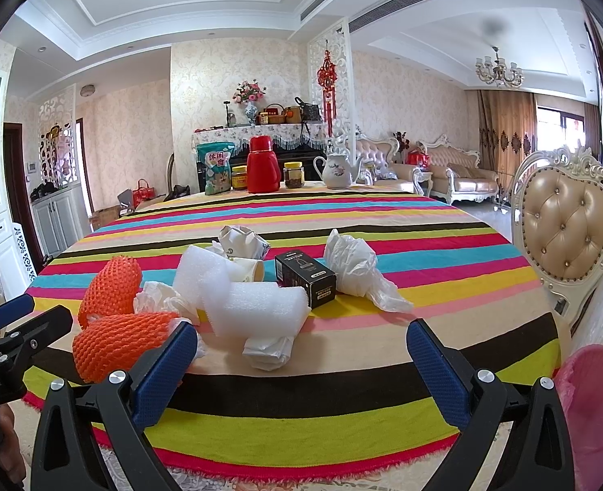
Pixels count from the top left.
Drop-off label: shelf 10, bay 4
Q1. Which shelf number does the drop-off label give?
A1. The label gives shelf 10.

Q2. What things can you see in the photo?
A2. There is a table with a striped cloth, items in orange foam netting, white wrapping, a small black box, a red flask, jars, a teapot, a chair and sofas.

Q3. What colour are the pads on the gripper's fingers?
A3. Dark blue

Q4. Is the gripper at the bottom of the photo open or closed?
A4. The gripper is open.

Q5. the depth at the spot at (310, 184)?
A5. 1.12 meters

